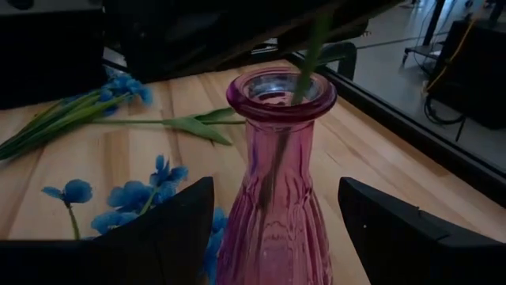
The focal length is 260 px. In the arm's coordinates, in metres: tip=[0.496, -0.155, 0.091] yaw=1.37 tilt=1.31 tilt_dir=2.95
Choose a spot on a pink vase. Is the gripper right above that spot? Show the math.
Pink vase: at (276, 197)
Where the gripper would land: (280, 187)
Gap right in the image ≈ -0.003 m
Gap up in the image ≈ -0.013 m
Image right, in the arm's axes = (cos(yaw), sin(yaw)) = (cos(1.37), sin(1.37)) = (0.199, 0.980)
Image up, in the arm's axes = (-sin(yaw), cos(yaw)) = (-0.980, 0.199)
Move = gap right · image right + gap up · image up = -0.003 · (0.199, 0.980) + (-0.013) · (-0.980, 0.199) = (0.012, -0.006) m
Goal = tip + move = (0.496, -0.155) + (0.012, -0.006) = (0.508, -0.161) m
Distance to move = √(0.012² + (-0.006)²) = 0.013 m
Lined up (within 0.02 m)? 0.013 < 0.02, so yes
